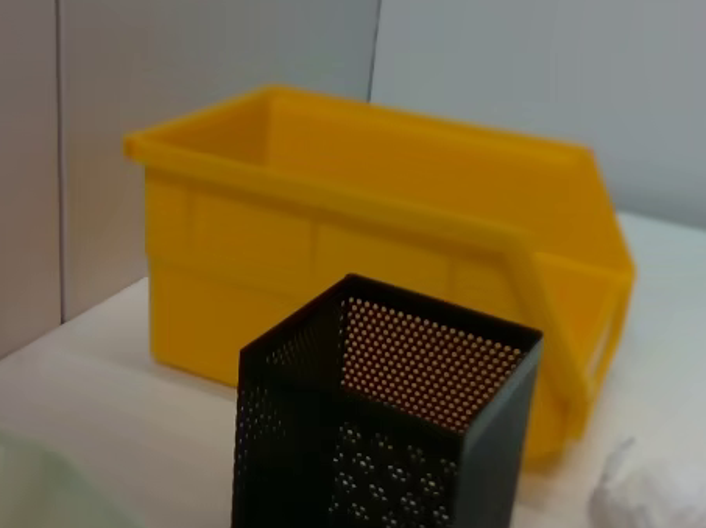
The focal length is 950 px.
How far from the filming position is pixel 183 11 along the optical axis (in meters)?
0.54

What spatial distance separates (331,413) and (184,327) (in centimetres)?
20.4

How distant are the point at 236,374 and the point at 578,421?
16.1 cm

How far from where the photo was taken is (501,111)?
803 millimetres

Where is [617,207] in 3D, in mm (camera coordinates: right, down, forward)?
(218, -47, 790)

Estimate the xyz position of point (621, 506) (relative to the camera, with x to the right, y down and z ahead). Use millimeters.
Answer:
(102, 92, 369)

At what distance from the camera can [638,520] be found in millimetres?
362

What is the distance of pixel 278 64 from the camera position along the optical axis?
2.164 feet

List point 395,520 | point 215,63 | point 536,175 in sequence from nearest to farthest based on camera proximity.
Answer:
point 395,520
point 536,175
point 215,63

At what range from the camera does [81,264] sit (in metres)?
0.51

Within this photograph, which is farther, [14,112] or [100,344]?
[100,344]

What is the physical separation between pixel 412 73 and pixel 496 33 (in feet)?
0.27

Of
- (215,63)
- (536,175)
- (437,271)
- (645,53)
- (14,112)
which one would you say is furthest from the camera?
(645,53)

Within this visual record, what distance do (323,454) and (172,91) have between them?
1.084 feet

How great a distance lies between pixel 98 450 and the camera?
16.04 inches

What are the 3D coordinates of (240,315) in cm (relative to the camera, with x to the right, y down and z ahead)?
(-5.2, 2.4, 43.7)

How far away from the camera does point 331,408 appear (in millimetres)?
265

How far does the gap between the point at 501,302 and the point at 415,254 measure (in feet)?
0.13

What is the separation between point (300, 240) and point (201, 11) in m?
0.21

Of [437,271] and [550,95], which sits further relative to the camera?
[550,95]

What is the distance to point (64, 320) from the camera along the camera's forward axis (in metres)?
0.51

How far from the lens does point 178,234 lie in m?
0.43

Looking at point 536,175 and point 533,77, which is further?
point 533,77
